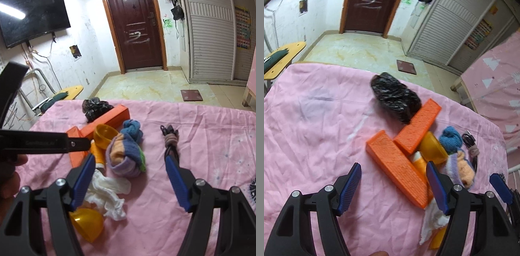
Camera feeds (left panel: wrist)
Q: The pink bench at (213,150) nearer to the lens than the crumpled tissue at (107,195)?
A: No
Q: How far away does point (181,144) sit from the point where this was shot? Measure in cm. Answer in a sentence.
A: Measured from the camera, point (181,144) is 18.1 cm away.
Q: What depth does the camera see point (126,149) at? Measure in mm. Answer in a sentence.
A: Point (126,149) lies at roughly 148 mm from the camera.
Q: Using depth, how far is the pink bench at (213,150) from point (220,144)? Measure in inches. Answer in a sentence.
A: The distance separating the pink bench at (213,150) and point (220,144) is roughly 0.8 in.
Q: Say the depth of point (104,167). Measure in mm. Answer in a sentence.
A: Looking through the camera, point (104,167) is about 170 mm away.
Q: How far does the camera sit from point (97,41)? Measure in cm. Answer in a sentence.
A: Looking through the camera, point (97,41) is about 201.8 cm away.
